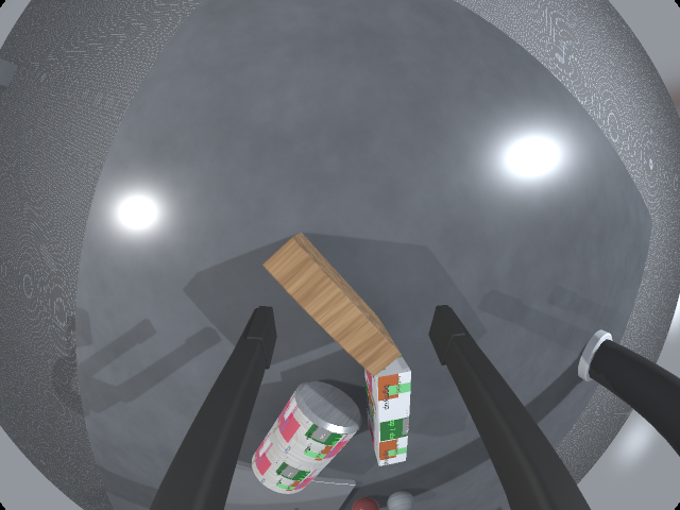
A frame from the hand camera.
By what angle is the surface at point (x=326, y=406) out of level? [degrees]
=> 90 degrees
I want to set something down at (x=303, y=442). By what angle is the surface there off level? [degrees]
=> 22 degrees
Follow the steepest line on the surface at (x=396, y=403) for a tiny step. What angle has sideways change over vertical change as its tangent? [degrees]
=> 90 degrees
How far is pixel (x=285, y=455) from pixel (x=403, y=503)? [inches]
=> 9 inches
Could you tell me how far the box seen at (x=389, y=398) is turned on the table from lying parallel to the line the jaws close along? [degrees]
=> 84 degrees
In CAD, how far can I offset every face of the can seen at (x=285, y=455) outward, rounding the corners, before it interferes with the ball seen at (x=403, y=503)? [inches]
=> 6 inches
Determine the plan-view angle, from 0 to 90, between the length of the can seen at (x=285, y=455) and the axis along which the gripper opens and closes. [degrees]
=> 62 degrees
